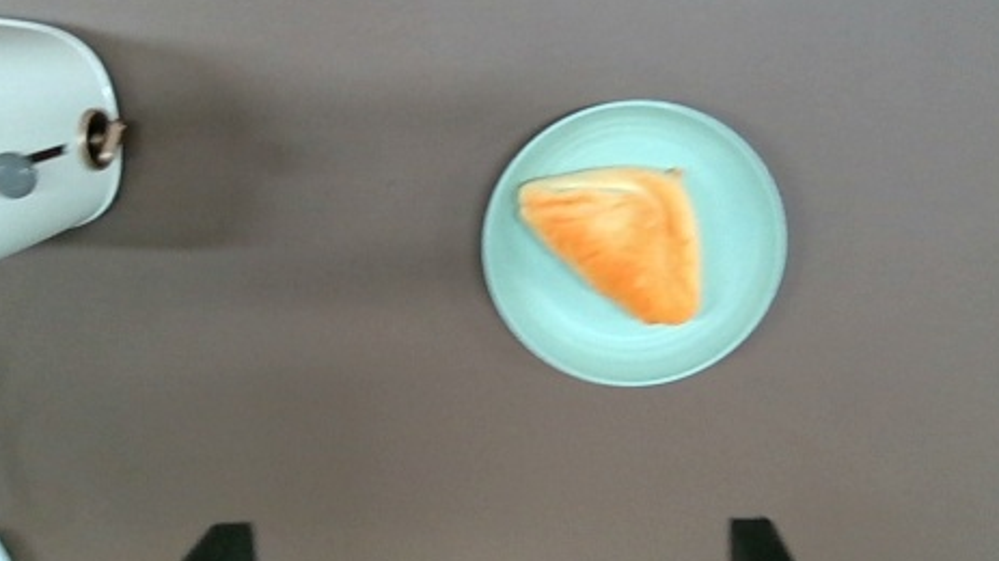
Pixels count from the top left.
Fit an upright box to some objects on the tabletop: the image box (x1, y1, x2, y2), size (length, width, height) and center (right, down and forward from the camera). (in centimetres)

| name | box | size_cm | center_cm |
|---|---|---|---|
| light green plate | [481, 101, 788, 386] | [20.0, 19.4, 1.7] | [9.1, -2.3, 56.4] |

